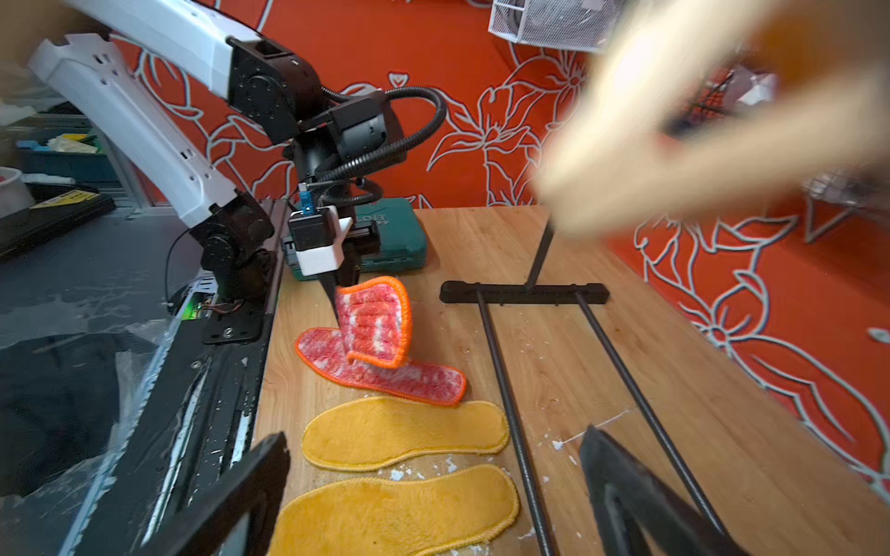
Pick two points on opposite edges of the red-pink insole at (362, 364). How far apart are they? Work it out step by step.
Actual span ≈ 23.9 cm
Edge pixels: (296, 342), (461, 397)
Span in pixels = √((461 − 296)² + (397 − 342)²) = 174 px
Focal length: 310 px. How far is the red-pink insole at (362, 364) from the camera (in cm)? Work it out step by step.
Distance = focal length × actual span / span in pixels = 310 × 23.9 / 174 = 42.6 cm
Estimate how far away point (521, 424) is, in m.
0.391
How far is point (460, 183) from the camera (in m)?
0.846
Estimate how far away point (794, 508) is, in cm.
35.0
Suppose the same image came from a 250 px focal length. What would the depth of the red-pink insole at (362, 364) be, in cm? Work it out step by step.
Distance = focal length × actual span / span in pixels = 250 × 23.9 / 174 = 34.3 cm
